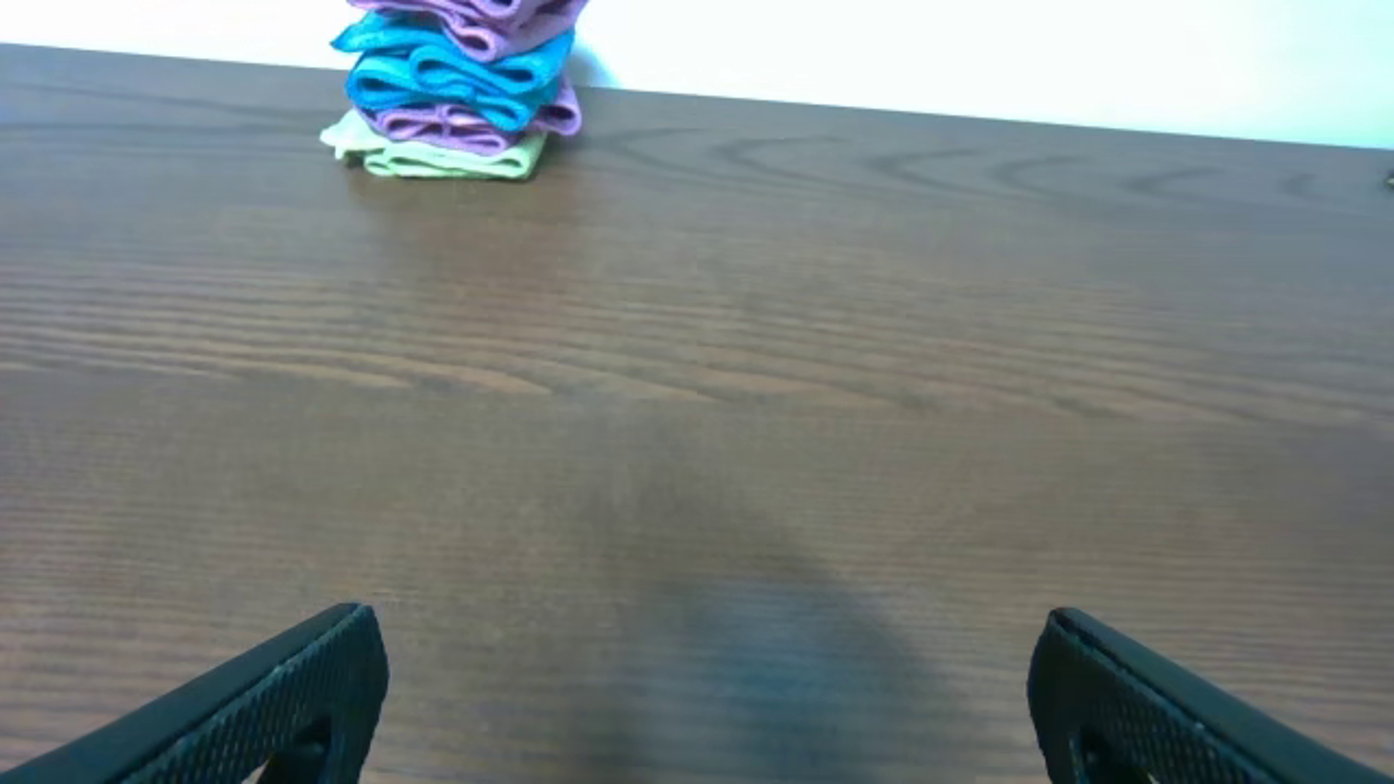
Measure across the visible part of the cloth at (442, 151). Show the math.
Actual span ≈ 13.9 cm
Opposite edges: (320, 137), (537, 162)
Apparent span = √((537 − 320)² + (162 − 137)²) = 218 px
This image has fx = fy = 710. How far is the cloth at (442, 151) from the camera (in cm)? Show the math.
Distance from the camera = focal length × actual span ÷ apparent span = 710 × 13.9 ÷ 218 = 45.3 cm
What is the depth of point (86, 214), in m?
0.390
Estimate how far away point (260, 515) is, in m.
0.262
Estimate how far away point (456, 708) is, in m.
0.218
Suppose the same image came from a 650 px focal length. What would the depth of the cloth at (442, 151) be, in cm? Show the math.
Distance from the camera = focal length × actual span ÷ apparent span = 650 × 13.9 ÷ 218 = 41.4 cm
